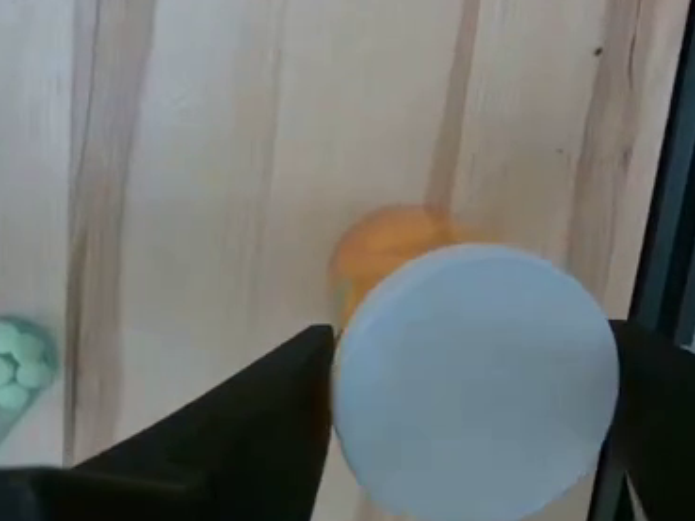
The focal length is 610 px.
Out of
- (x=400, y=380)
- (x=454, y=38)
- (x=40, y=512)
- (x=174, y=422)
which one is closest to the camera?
(x=40, y=512)

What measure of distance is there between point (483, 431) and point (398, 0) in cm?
9.7

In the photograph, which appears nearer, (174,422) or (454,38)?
(174,422)

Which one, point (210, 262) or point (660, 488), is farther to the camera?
point (210, 262)

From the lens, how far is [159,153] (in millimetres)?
141

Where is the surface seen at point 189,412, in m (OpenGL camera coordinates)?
(-0.018, -0.018, -0.074)

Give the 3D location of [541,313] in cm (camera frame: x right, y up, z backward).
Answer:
(3.1, -0.8, -9.5)

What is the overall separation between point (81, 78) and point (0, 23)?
18 millimetres

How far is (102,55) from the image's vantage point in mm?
135

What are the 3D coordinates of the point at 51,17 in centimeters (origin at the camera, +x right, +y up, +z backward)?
(-6.2, 5.1, -13.2)

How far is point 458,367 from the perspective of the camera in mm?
96

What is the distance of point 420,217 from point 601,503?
105 millimetres

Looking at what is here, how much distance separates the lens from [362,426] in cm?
9.6

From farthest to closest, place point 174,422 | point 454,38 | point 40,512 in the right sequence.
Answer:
point 454,38 > point 174,422 > point 40,512

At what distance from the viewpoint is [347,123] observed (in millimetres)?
143

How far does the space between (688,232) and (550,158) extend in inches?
1.87

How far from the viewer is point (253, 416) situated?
0.236 ft

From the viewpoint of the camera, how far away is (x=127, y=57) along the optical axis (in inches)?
5.32

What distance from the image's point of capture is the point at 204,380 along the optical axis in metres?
0.155

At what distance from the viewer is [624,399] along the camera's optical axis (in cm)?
9.0

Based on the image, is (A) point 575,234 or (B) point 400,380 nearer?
(B) point 400,380

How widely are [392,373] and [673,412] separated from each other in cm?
4.1

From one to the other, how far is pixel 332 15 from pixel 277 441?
98mm
